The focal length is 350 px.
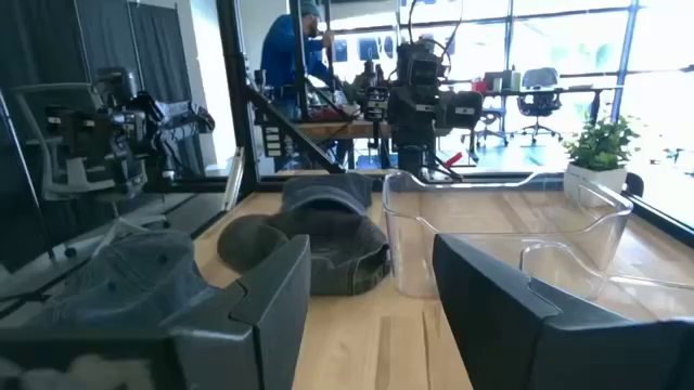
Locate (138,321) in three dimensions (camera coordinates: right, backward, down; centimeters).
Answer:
(-20.2, -34.2, 12.3)

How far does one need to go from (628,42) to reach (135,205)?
488.2 cm

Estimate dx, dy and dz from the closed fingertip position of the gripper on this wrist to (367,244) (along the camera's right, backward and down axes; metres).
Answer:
(0.018, -0.342, 0.043)

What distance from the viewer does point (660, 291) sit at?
388 millimetres

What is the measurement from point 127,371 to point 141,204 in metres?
3.25

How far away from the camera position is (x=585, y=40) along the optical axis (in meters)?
3.62

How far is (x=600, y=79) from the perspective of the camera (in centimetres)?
368.6

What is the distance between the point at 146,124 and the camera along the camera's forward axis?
79.6 cm

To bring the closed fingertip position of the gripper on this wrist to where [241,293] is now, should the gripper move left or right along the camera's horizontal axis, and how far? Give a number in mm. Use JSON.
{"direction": "left", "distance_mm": 31}

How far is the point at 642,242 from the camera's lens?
0.49m

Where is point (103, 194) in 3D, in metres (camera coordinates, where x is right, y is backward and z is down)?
(-1.516, -2.203, -0.008)

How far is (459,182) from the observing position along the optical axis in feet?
2.49

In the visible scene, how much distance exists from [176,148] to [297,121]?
1065 millimetres

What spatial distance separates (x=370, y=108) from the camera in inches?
22.55

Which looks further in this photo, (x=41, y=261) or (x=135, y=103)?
(x=41, y=261)

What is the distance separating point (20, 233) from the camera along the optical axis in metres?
2.10

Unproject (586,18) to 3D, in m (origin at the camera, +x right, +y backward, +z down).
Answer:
(2.458, -3.565, -1.804)

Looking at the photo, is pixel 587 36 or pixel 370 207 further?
pixel 587 36

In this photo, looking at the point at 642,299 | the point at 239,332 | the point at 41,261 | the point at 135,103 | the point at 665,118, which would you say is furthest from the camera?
the point at 665,118

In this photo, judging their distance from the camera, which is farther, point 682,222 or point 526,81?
point 526,81

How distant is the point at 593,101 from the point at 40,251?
192.02 inches

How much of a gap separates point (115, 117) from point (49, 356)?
33.10 inches

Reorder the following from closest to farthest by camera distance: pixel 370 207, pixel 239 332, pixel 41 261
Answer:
pixel 239 332 → pixel 370 207 → pixel 41 261

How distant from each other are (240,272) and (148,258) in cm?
12.6

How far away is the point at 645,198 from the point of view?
60.4 cm

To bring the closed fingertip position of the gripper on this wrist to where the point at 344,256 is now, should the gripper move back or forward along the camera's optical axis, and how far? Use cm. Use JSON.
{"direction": "forward", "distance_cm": 32.8}

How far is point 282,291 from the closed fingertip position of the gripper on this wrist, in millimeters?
45
